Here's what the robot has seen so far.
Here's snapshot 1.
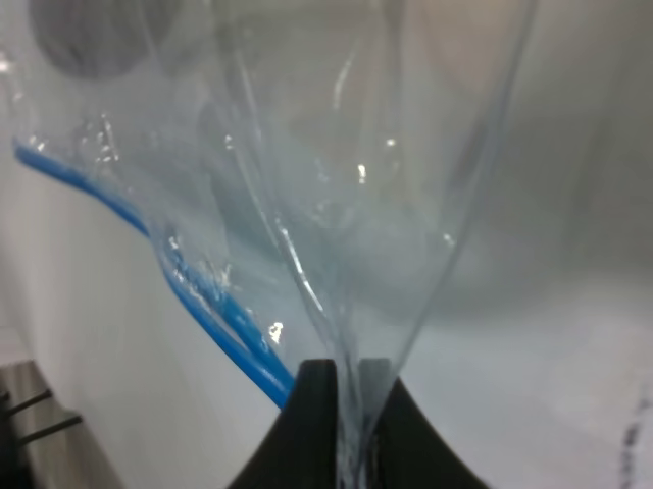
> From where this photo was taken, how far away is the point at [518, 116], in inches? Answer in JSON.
{"value_in": 5.8}
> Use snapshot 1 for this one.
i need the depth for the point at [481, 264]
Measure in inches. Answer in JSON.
{"value_in": 6.4}
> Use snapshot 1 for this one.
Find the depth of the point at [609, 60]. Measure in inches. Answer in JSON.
{"value_in": 5.0}
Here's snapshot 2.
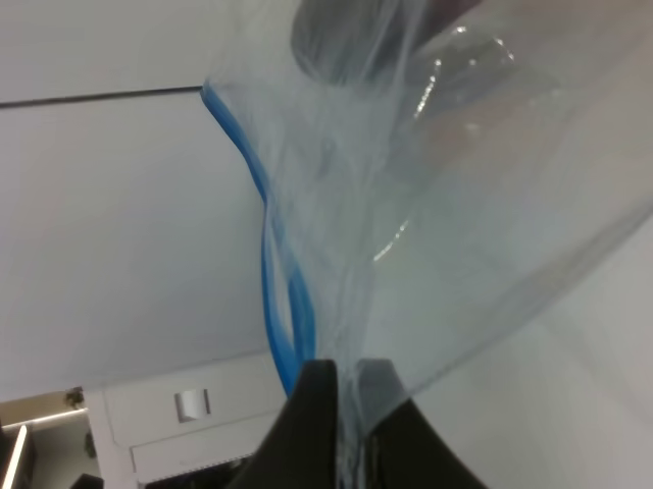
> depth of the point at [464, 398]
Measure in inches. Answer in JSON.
{"value_in": 15.6}
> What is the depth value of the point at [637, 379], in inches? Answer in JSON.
{"value_in": 10.2}
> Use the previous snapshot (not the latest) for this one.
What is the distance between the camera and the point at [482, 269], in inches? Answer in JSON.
{"value_in": 6.4}
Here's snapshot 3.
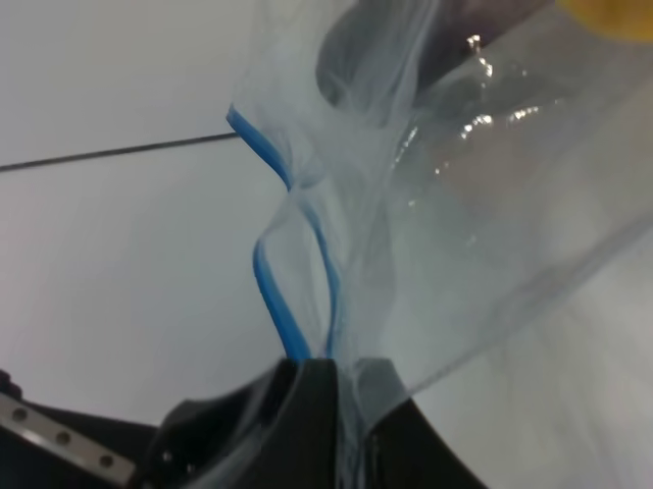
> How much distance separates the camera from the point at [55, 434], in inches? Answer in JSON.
{"value_in": 3.6}
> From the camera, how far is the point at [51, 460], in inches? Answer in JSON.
{"value_in": 3.5}
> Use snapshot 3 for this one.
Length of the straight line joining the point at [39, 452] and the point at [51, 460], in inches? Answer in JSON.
{"value_in": 0.1}
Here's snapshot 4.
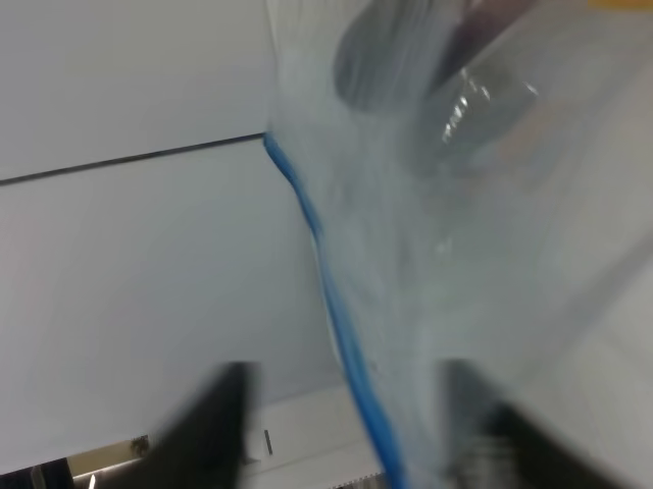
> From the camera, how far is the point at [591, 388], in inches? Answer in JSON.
{"value_in": 12.3}
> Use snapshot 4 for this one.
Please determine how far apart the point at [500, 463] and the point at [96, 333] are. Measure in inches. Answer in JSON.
{"value_in": 18.8}
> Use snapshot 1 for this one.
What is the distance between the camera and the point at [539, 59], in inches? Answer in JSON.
{"value_in": 5.5}
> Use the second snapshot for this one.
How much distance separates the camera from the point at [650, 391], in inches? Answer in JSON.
{"value_in": 10.0}
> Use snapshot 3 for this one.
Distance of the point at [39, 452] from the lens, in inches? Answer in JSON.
{"value_in": 3.4}
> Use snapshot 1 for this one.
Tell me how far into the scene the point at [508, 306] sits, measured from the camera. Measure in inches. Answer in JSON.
{"value_in": 6.1}
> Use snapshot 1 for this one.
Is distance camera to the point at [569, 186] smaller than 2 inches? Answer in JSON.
{"value": false}
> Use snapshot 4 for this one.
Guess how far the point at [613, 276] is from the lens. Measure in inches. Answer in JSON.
{"value_in": 11.1}
